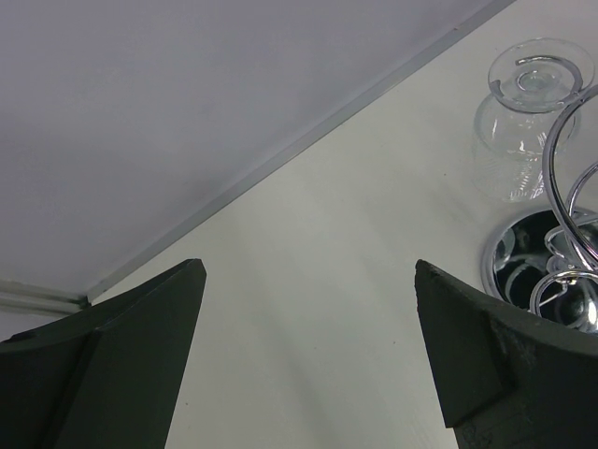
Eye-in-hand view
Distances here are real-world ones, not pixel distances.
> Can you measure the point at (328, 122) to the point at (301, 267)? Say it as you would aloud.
two hundred thirty-two millimetres
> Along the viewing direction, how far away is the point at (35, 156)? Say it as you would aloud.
three hundred ninety-nine millimetres
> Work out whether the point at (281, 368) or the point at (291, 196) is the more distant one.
the point at (291, 196)
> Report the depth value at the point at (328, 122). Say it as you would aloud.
five hundred sixty-two millimetres
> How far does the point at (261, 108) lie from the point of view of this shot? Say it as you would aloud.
five hundred one millimetres
